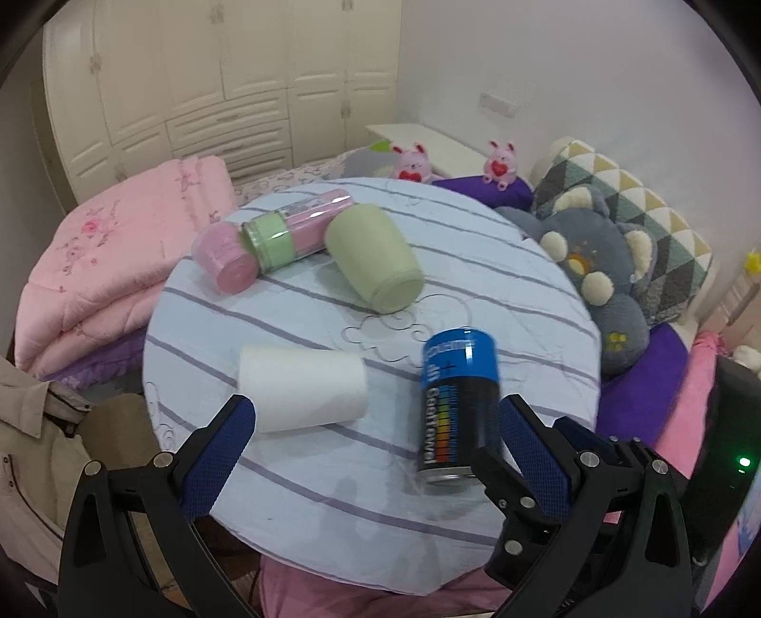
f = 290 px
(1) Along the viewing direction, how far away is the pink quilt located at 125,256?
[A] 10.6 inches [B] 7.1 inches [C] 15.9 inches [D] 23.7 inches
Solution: [D]
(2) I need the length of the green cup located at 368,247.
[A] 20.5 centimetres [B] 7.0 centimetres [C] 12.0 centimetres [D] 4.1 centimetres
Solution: [C]
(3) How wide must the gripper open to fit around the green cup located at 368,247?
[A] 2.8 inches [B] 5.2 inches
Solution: [A]
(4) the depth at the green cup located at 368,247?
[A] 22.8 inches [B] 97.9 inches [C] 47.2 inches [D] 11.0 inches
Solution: [D]
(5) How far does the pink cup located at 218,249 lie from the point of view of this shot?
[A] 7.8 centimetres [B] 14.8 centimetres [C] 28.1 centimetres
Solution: [C]
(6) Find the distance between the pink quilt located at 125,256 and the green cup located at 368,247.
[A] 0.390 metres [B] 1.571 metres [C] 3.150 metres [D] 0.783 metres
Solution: [D]
